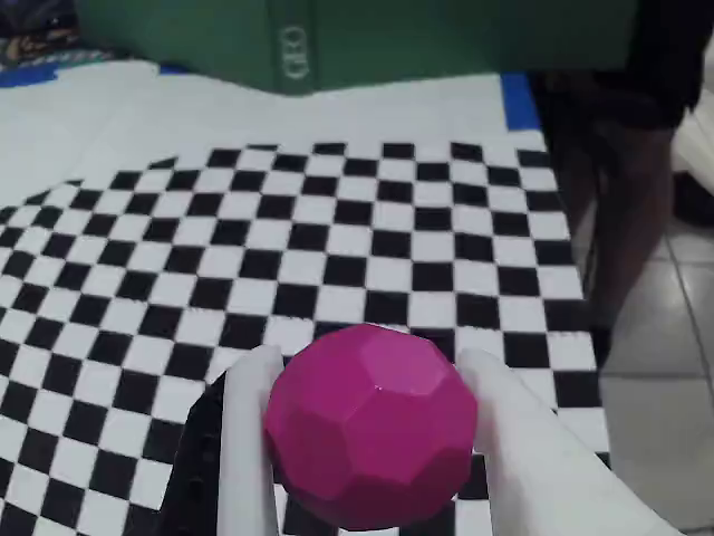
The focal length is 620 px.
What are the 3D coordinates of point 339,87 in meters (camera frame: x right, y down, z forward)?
(-0.042, -0.121, 0.405)

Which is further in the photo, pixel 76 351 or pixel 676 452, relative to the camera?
pixel 676 452

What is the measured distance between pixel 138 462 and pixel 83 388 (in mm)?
47

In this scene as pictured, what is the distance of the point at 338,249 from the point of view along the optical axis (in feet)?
0.96

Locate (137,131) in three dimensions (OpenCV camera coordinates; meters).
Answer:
(-0.175, -0.088, 0.365)

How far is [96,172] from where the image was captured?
33.2 centimetres

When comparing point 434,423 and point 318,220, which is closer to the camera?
point 434,423

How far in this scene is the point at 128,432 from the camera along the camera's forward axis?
214 mm

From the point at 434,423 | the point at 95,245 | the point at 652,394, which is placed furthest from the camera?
the point at 652,394

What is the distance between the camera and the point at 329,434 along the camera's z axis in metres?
0.08

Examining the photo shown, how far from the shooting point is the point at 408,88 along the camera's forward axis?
41.1cm

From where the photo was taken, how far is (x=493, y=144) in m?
0.36

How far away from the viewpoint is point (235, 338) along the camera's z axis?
9.95 inches

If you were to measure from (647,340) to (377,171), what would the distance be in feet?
3.63

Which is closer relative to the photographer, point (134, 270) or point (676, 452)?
point (134, 270)

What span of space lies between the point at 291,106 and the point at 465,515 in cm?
28.7

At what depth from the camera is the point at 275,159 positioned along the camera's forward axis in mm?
345

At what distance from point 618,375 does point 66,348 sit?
3.763 ft

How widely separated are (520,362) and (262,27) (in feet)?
0.87

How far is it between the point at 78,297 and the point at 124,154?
122mm

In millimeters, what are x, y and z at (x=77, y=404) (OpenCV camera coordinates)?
(-137, 60, 218)

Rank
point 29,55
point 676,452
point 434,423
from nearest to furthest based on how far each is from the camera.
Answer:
point 434,423
point 29,55
point 676,452

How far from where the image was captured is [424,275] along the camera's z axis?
283 millimetres
